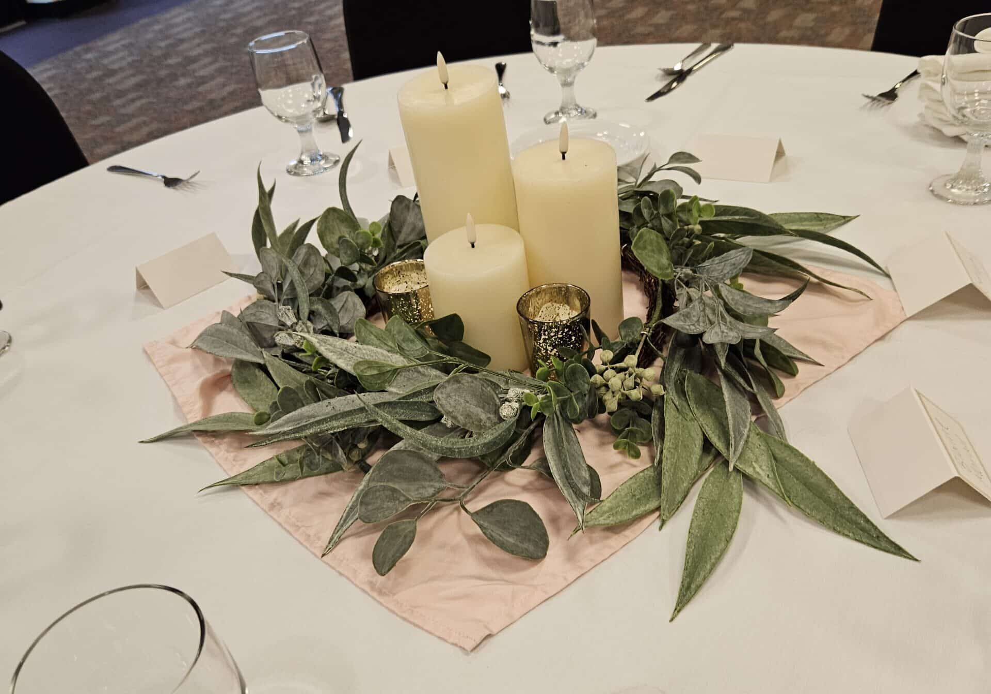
What's the physical length of the white folded place card at (736,157)? (Unit: centimetres)
9.7 centimeters
How wide is the speckled gold votive holder at (553,320), so I know how far to open the claw? (Unit: centimetres)
5.6 centimeters
How broad is the empty glass at table edge at (293,92)? (Unit: centimetres)
7.2 centimeters
Is the white plate or the blush pink napkin the nearer one?
The blush pink napkin
Give me a length estimate for the empty glass at table edge at (293,92). (Unit: centimetres)
15.6 centimeters
